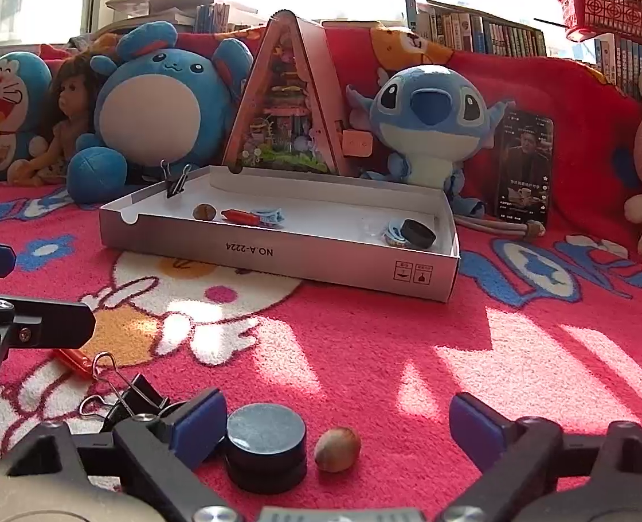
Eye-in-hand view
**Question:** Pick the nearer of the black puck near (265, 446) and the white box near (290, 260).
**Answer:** The black puck.

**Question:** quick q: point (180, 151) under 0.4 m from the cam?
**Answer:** Nope.

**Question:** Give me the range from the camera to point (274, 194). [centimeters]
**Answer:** 53.1 cm.

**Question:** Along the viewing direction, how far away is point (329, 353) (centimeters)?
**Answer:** 23.8 cm.

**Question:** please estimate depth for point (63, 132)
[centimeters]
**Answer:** 58.4 cm.

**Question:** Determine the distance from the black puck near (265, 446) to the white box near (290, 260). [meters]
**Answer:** 0.178 m.

